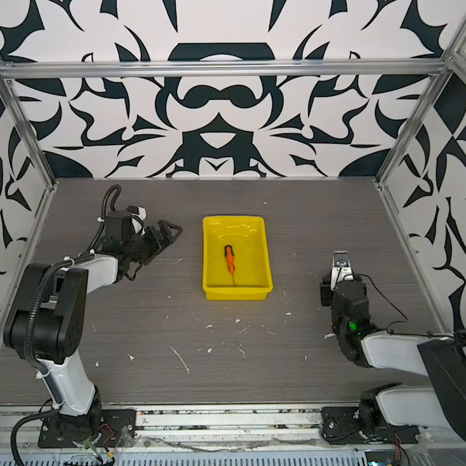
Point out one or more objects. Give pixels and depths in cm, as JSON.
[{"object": "orange handled screwdriver", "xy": [228, 249], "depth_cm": 102.4}, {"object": "yellow plastic bin", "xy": [247, 235], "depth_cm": 108.1}]
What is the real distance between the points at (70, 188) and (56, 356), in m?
0.837
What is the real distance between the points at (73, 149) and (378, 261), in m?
1.057
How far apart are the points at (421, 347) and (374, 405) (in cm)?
24.2
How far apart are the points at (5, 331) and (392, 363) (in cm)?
61.6
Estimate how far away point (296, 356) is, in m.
0.857
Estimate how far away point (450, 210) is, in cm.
95.0
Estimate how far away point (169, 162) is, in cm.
123.4
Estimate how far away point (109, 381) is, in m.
0.824
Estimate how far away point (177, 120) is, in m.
1.106
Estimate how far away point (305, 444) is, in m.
0.733
